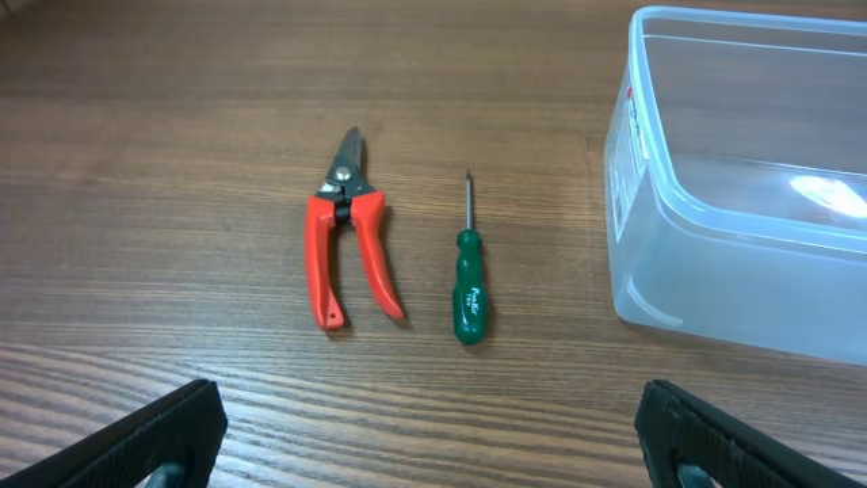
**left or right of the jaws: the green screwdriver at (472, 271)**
Right

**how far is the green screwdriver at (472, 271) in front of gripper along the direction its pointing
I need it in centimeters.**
14 centimeters

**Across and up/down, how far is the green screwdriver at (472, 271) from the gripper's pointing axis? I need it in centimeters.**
Right: 2 centimeters, down: 5 centimeters

